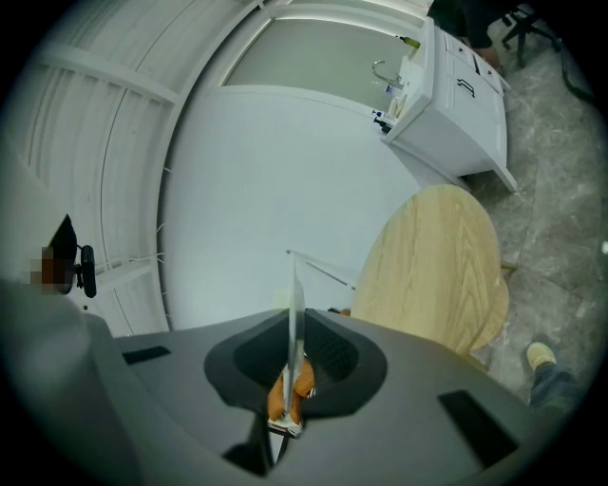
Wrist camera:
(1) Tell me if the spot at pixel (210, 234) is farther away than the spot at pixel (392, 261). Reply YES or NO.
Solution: YES.
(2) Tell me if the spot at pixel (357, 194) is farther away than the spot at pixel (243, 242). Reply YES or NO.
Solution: NO.
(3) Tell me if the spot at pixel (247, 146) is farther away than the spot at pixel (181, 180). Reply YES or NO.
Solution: NO.
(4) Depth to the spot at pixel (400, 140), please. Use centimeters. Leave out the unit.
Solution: 72.1
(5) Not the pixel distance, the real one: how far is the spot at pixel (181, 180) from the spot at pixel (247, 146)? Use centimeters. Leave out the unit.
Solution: 81.8
